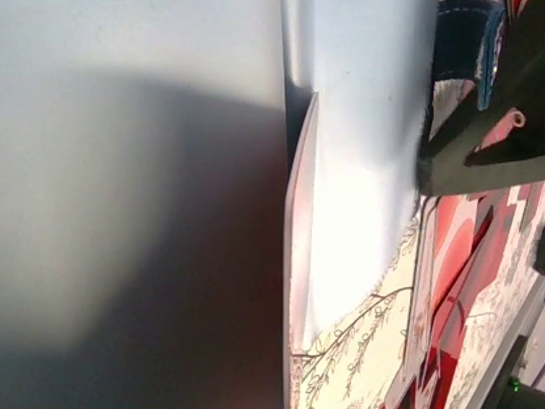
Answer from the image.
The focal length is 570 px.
measured distance the spot at (x=286, y=12) to the holder @ (x=50, y=193) ... 0.049 metres.
the holder @ (x=50, y=193) camera range ... 0.065 metres.
the spot at (x=343, y=338) depth (from camera) ... 0.171 metres.
estimated 3D distance, the spot at (x=343, y=338) to the spot at (x=328, y=42) ... 0.099 metres.
closer to viewer the spot at (x=451, y=133) vs the spot at (x=367, y=139) ... The spot at (x=367, y=139).
the spot at (x=5, y=392) camera distance ... 0.066 metres.
farther from viewpoint the spot at (x=491, y=147) vs the spot at (x=328, y=42) ... The spot at (x=491, y=147).
depth at the spot at (x=286, y=12) ... 0.093 metres.
